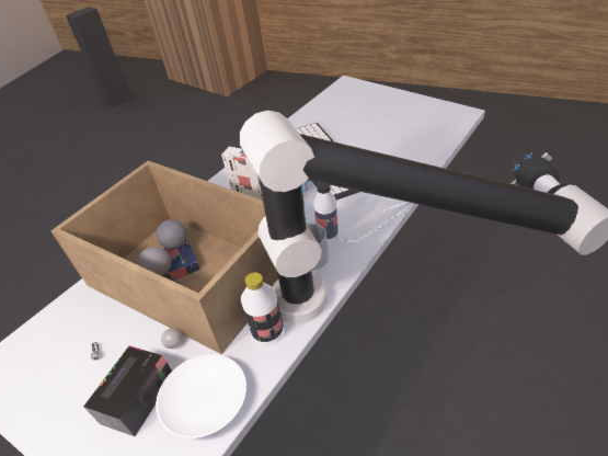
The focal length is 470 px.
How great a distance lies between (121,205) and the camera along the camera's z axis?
108.4cm

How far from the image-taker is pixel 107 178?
2584 millimetres

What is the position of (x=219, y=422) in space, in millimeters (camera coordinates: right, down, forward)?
(-142, 331, 810)

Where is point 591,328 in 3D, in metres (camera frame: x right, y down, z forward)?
(1.045, 0.365, 1.616)

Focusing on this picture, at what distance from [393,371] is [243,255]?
935 mm

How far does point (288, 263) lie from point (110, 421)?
1.283ft

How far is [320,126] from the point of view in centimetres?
146.1

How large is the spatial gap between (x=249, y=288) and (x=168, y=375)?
0.747 ft

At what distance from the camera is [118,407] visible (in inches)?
31.10

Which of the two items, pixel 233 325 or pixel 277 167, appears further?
pixel 233 325

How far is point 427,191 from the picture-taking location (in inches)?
29.09

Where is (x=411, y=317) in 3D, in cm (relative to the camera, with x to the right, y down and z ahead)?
(40.6, 33.8, 174.0)

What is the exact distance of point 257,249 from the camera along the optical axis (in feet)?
3.000

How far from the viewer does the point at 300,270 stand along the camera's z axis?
33.81 inches

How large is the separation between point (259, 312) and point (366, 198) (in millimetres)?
493

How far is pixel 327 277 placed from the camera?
1.033 metres

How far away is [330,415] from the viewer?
1.502 m

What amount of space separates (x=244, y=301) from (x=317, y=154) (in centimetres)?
30.8

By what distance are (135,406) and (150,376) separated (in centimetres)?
5.1
